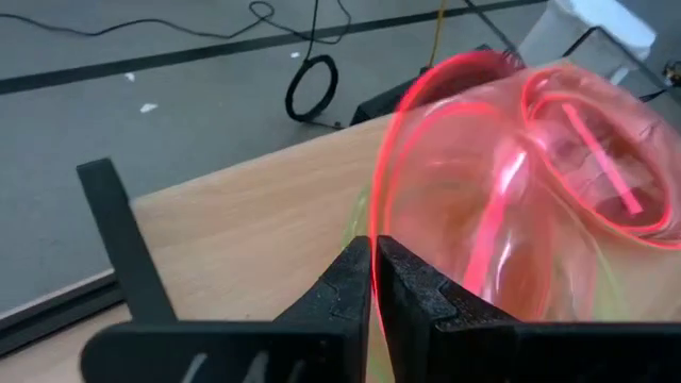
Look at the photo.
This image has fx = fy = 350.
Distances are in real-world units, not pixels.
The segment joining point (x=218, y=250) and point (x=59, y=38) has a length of 162.6 cm.
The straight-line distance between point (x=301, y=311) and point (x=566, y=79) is 28.5 cm.
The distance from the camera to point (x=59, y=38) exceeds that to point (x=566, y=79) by 101.6 cm.
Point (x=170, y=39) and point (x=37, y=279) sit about 99.9 cm from each other.
